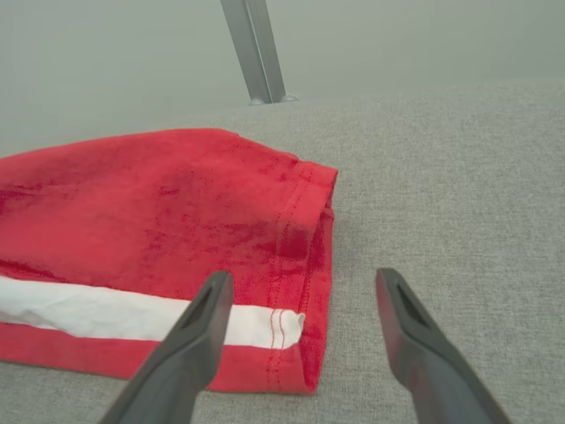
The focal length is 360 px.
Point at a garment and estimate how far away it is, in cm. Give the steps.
Position in the image: (94, 230)
Edges: (77, 371), (110, 137)
Size in pixels = √((110 - 77)² + (371 - 137)²) = 236 px
Physical size ≈ 12.5 cm
Depth = focal length · physical size / size in pixels = 360 · 12.5 / 236 = 19.1 cm
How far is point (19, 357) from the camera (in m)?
0.19
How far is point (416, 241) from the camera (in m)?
0.21
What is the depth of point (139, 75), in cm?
71.2
